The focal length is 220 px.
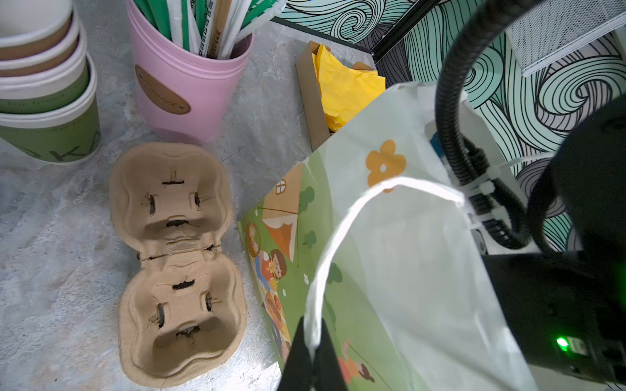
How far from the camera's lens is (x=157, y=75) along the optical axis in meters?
0.206

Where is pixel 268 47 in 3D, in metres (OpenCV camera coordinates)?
(-0.081, -0.296, 0.449)

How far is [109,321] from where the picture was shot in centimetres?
22.7

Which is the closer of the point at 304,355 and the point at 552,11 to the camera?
the point at 304,355

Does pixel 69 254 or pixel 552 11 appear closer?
pixel 69 254

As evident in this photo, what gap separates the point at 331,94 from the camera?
454 millimetres

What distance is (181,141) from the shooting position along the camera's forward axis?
0.301 metres

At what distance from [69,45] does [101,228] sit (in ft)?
0.581

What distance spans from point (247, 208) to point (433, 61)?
653 millimetres

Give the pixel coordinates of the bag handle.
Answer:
(406, 184)

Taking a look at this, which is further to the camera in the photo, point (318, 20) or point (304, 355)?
point (318, 20)

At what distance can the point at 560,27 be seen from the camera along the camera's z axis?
38.9 centimetres

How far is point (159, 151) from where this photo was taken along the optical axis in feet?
0.741

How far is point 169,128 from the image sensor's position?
273mm

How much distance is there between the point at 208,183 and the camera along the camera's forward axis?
0.861 feet

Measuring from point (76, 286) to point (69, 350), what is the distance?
5.5cm

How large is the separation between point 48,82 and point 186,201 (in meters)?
0.147

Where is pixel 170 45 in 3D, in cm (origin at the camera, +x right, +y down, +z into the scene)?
(-11.1, -11.7, 17.5)
